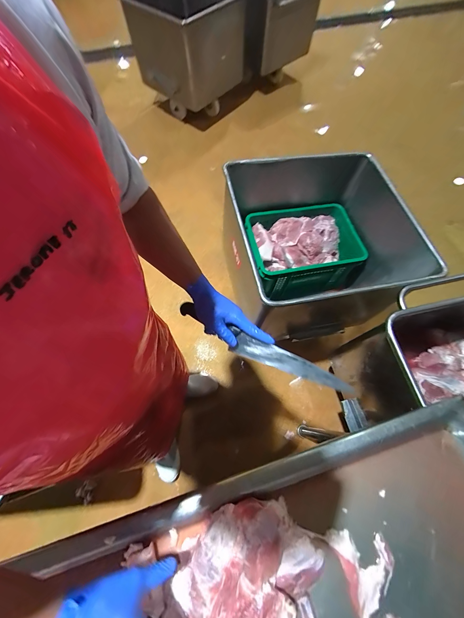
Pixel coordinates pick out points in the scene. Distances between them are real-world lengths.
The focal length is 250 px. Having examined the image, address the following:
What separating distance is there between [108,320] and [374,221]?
3.966 feet

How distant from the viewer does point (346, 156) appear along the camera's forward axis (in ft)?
3.36

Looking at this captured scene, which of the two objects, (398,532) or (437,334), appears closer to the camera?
(398,532)

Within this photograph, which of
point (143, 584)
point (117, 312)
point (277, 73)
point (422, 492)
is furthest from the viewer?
point (277, 73)

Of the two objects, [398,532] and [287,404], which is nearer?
[398,532]

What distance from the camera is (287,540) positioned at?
408 mm

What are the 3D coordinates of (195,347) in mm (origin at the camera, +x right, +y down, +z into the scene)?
(-197, 208, 1348)

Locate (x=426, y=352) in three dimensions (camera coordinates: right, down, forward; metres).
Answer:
(0.845, 0.189, 1.077)

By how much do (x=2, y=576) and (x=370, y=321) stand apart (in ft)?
4.29

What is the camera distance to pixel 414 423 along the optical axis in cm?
46.4

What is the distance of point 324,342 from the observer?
134.7 centimetres

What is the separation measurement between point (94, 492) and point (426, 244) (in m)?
1.70

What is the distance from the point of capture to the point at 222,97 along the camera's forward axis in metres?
1.97

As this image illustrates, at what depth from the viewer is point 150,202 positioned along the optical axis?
1.374ft

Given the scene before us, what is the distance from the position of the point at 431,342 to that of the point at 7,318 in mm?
1438

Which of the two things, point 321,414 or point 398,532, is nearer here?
point 398,532

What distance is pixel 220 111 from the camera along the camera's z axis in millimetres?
2058

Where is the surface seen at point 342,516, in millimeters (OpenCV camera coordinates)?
(191, 361, 430)

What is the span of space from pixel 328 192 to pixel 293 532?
129.5 cm

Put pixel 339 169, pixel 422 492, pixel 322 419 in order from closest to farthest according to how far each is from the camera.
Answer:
pixel 422 492 → pixel 339 169 → pixel 322 419

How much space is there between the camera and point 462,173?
1426 mm

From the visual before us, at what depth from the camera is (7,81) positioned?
123mm

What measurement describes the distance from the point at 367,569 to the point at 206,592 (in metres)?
0.26
